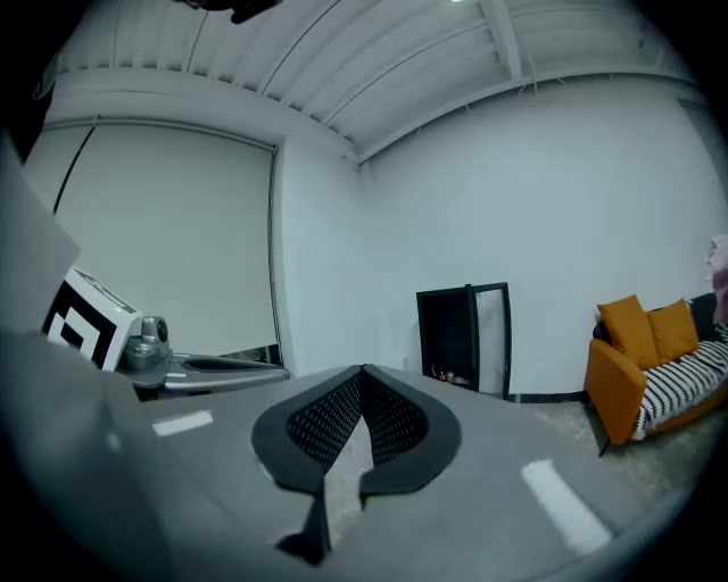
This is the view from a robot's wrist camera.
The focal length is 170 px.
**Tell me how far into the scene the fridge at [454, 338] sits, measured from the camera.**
132.0 centimeters.

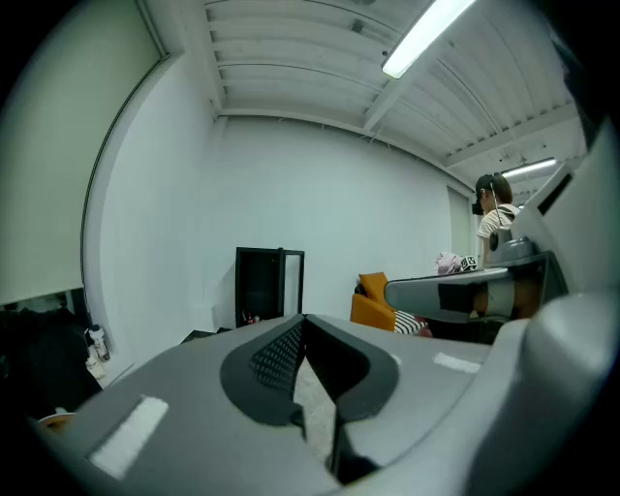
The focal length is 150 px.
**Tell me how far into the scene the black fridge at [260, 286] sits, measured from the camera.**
144.5 centimeters.

